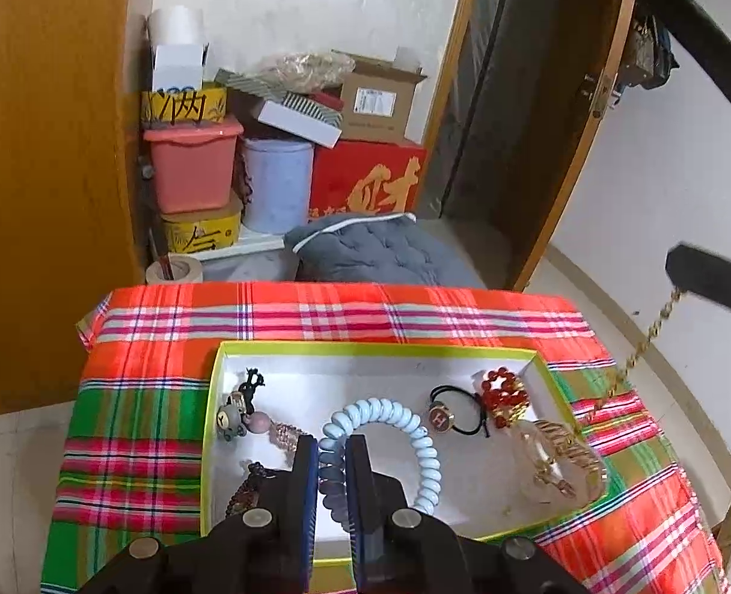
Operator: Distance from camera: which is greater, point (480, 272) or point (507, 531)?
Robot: point (480, 272)
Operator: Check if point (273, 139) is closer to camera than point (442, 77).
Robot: Yes.
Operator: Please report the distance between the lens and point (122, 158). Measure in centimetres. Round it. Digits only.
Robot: 45
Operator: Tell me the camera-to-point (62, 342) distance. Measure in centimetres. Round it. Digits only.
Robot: 56
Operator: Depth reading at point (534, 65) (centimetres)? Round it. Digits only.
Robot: 152
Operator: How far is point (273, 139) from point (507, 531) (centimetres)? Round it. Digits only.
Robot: 91
